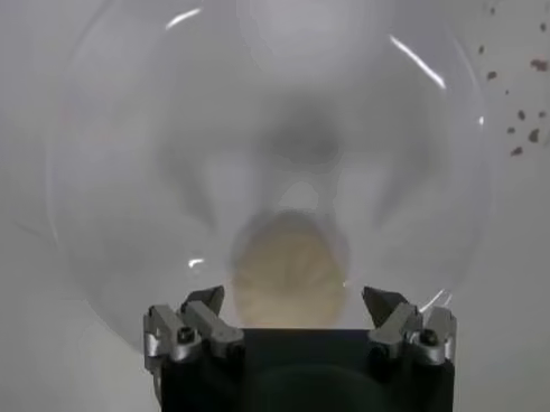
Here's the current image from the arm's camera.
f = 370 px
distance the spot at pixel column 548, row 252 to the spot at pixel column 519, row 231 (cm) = 3
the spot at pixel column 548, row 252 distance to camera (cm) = 30
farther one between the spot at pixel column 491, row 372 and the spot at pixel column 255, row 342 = spot at pixel column 491, row 372
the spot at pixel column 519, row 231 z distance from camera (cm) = 30
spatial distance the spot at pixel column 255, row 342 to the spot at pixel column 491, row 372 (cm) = 25
